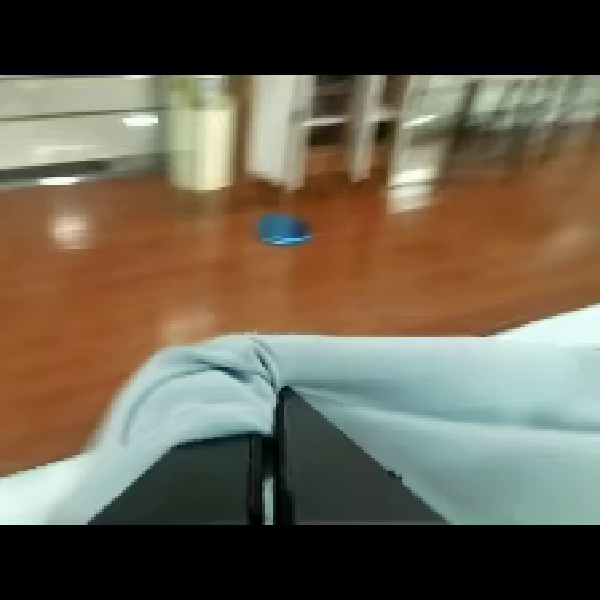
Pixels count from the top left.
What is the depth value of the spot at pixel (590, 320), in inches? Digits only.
46.4
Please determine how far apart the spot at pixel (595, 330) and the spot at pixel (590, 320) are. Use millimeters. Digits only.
30
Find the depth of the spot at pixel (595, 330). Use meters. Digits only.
1.154
